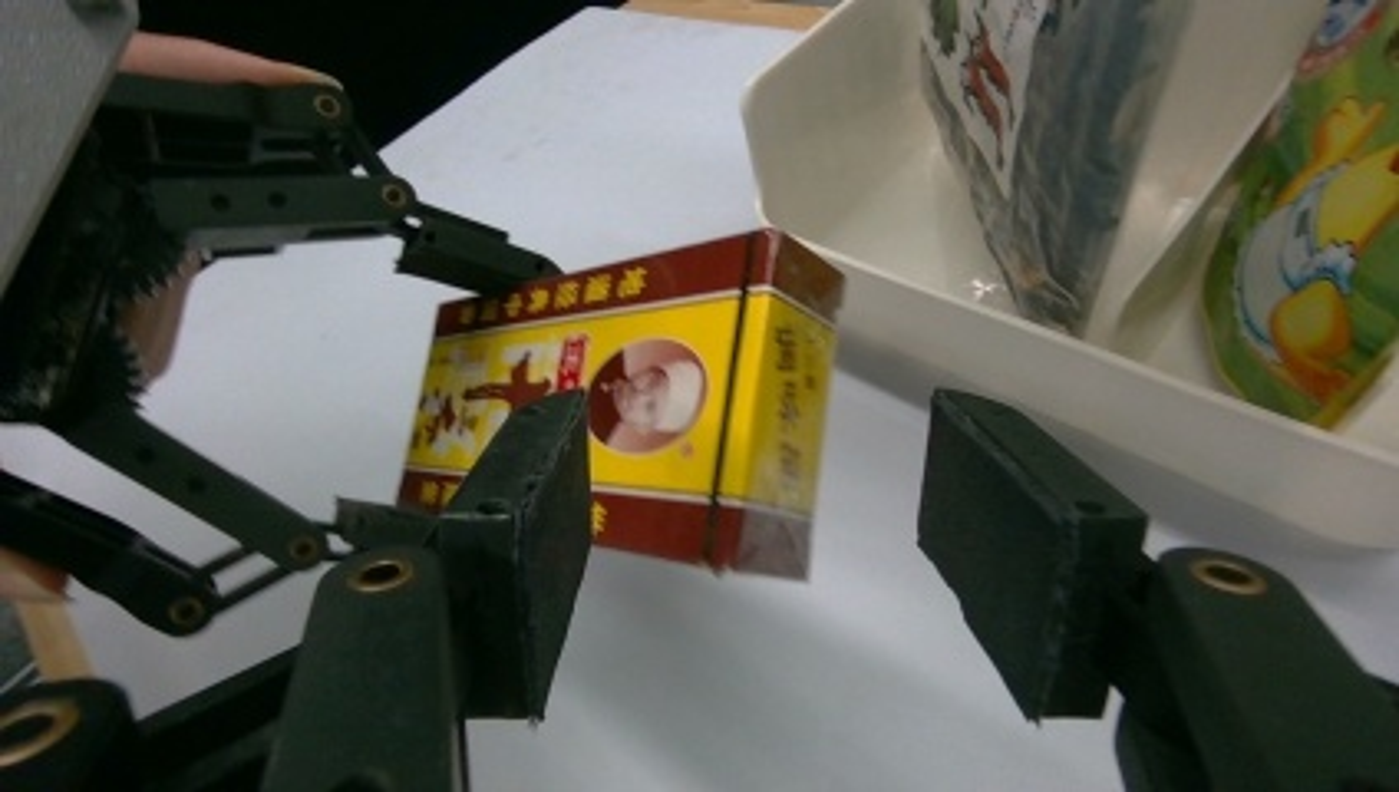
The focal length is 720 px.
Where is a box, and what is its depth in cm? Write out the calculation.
Position in the image: (687, 331)
Edge pixels: (602, 545), (638, 260)
Size in pixels = √((638 − 602)² + (545 − 260)²) = 287 px
Actual size ≈ 5.7 cm
Depth = focal length × actual size ÷ size in pixels = 720 × 5.7 ÷ 287 = 14.3 cm
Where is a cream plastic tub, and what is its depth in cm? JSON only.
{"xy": [862, 193], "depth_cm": 32.2}
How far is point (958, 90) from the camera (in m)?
0.24
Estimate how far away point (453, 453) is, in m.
0.18
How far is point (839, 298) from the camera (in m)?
0.14
